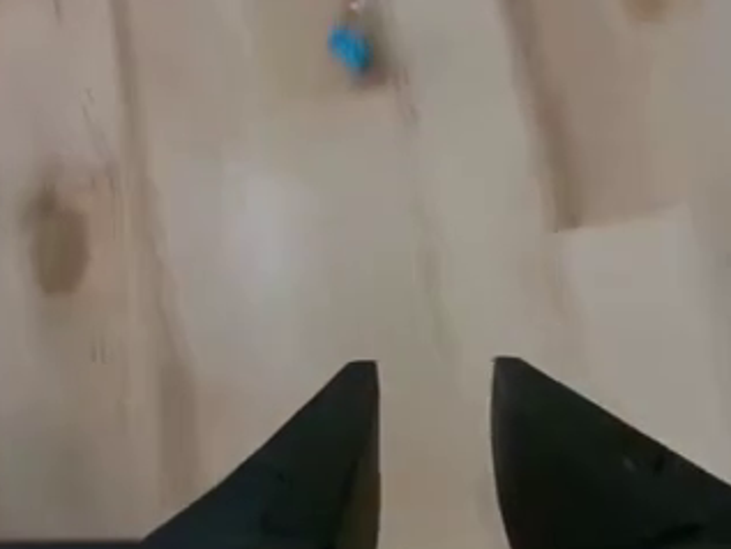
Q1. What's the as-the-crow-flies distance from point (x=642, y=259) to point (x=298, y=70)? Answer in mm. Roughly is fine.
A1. 130 mm.

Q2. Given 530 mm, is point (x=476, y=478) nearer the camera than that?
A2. Yes.

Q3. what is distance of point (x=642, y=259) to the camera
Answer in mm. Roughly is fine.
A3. 243 mm.

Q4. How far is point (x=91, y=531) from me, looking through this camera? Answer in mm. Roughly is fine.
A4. 218 mm.

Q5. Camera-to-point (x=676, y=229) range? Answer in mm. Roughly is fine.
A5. 246 mm.

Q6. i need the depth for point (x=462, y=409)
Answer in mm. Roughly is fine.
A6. 230 mm.

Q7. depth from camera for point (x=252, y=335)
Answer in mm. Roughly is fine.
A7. 231 mm.

